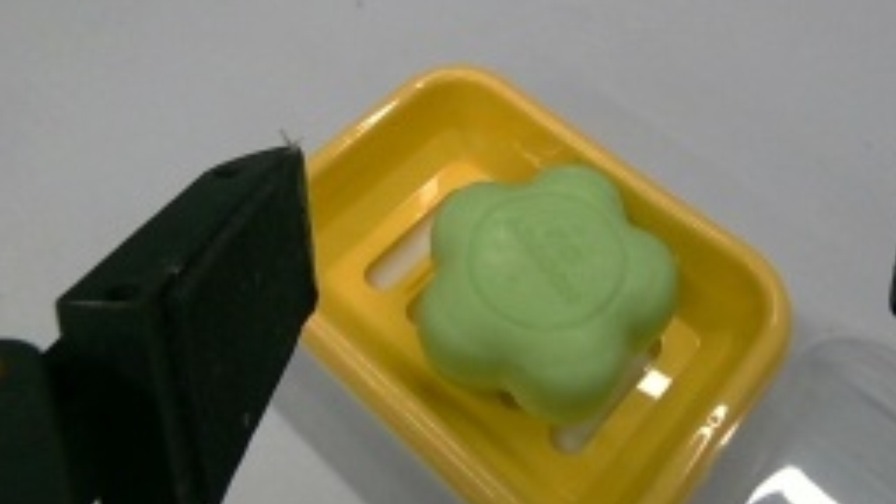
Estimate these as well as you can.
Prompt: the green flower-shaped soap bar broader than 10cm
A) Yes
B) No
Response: B

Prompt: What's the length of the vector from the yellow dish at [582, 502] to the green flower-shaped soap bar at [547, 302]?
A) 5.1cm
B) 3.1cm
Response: A

